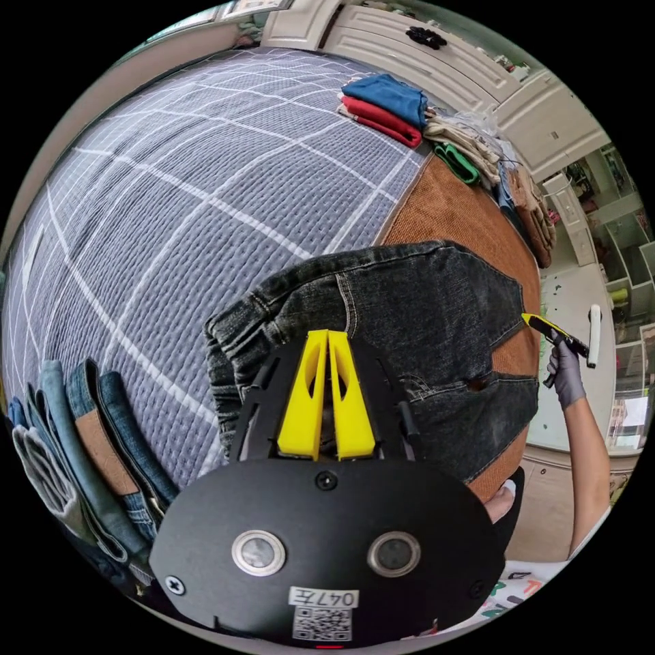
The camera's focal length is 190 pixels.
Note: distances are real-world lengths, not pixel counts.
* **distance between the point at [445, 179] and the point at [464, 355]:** 0.61 m
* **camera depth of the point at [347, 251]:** 0.29 m
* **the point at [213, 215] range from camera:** 0.25 m
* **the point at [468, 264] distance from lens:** 0.40 m
